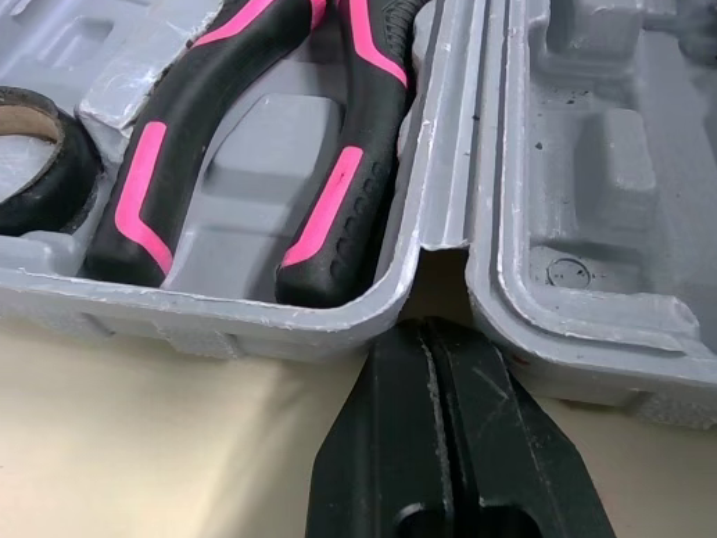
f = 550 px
the spot at pixel (117, 53) observed depth - 12.0 cm
viewer distance to the spot at pixel (536, 343) - 7.1 cm
the spot at pixel (289, 265)–the pliers at pixel (348, 176) distance - 2.0 cm
the pliers at pixel (348, 176) depth - 9.3 cm
sensor-to-spot at pixel (441, 429) distance - 6.3 cm
farther from camera (the spot at pixel (409, 46) vs the spot at pixel (289, 265)) - The spot at pixel (409, 46)
viewer distance to the spot at pixel (61, 368) - 9.8 cm
